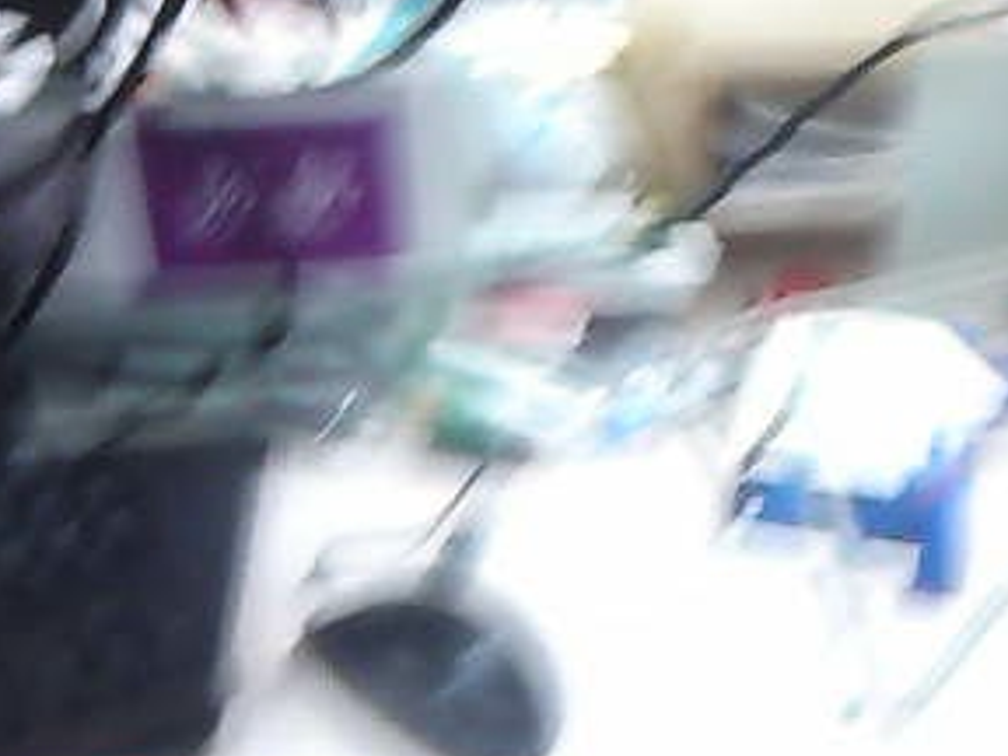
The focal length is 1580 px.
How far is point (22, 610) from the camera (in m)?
0.541
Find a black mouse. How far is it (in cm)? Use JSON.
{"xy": [460, 673], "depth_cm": 54.0}
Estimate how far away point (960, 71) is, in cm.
72.5
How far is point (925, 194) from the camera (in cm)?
75.6
